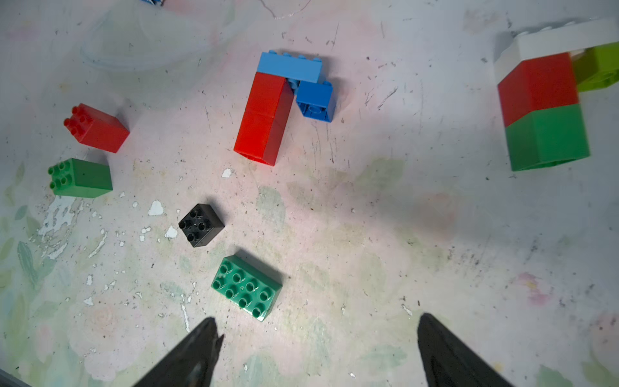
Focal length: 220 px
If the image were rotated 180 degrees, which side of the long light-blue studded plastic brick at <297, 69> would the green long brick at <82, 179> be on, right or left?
right
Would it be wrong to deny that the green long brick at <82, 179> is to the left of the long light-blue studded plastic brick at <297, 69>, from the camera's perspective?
yes
